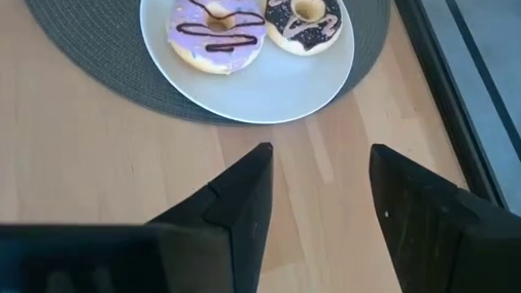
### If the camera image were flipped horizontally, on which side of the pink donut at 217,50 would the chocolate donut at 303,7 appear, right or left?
left

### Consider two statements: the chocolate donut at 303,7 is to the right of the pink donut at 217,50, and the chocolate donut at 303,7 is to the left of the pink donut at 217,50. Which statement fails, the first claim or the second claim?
the second claim

